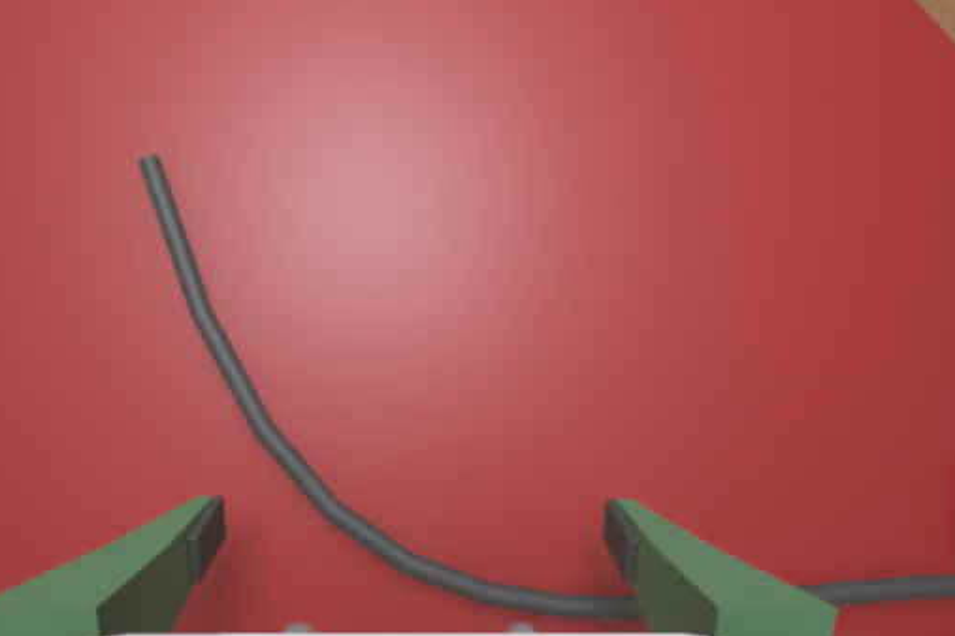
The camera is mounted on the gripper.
Looking at this frame, should the TCP go left to align with the spot at pixel <839, 198>?
Nope.
What distance lies between the spot at pixel <119, 23> and the tips of the gripper?
It measures 7.0 inches.
would 5.8 inches of forward travel leave the gripper short of the spot at pixel <839, 198>
Nope.
